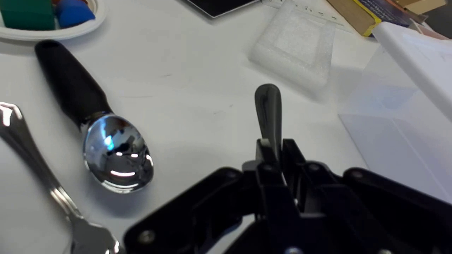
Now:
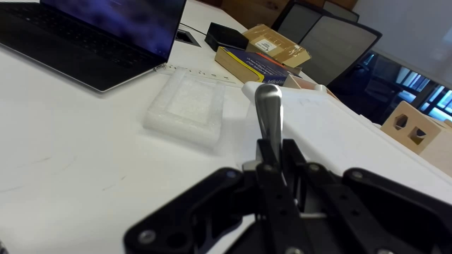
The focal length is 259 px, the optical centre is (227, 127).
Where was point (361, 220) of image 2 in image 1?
on the gripper
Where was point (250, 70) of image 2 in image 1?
[366, 11]
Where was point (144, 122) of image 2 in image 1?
[250, 55]
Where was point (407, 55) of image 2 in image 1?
out of view
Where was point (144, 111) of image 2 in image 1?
[249, 43]
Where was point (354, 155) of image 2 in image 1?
out of view
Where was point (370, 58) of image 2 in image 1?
out of view
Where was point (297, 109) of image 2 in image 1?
[438, 63]
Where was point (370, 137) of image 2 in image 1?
out of view
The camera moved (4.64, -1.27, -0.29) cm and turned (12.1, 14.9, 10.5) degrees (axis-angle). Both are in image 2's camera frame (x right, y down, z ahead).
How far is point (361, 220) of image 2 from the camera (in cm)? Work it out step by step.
Same point in image 1: it moves with the camera, so can't triangulate
Depth by eye ≈ 8.4 cm
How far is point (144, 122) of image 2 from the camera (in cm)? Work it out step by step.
Same point in image 1: (250, 55)
Lens distortion: small
Without the rotation = (250, 55) rotated by (-12.1, -14.9, -10.5) degrees = (174, 114)
Parallax in x = 174 − 144 = 30 px
Pixels from centre = 174 − 227 = -53 px
Depth = (focal length × move right − pixels from centre × move ahead) / parallax = (259 × 4.64 − (-53) × (-0.29)) / 30 = (1201.76 − 15.37) / 30 = 1186.39 / 30 = 39.5 cm
